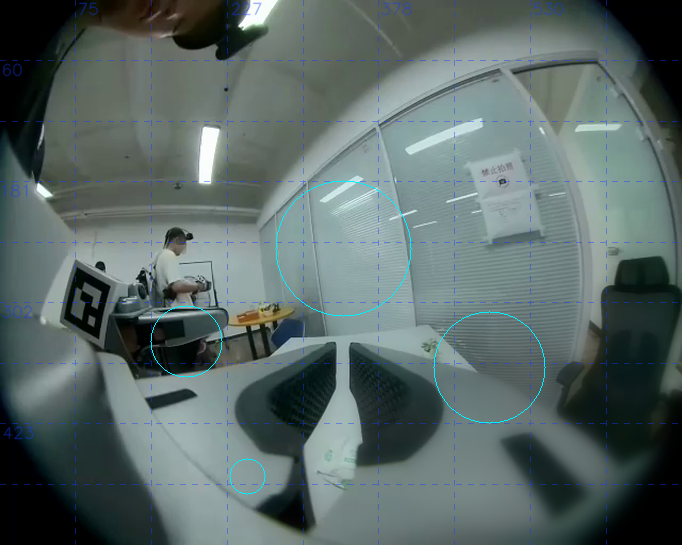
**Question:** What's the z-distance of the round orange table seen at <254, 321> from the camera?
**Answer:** Its depth is about 1.91 m.

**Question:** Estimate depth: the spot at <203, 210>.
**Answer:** I'd say 2.88 m.

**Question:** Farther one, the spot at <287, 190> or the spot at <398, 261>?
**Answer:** The spot at <287, 190>, it's more distant.

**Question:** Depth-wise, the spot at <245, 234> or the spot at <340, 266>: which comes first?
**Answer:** I'd say the spot at <340, 266>.

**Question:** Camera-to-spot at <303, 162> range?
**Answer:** It's about 2.16 m away.

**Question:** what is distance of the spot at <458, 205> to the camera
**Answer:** The spot at <458, 205> sits about 0.86 m away.

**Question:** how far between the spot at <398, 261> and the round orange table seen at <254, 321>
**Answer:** approx 1.91 m

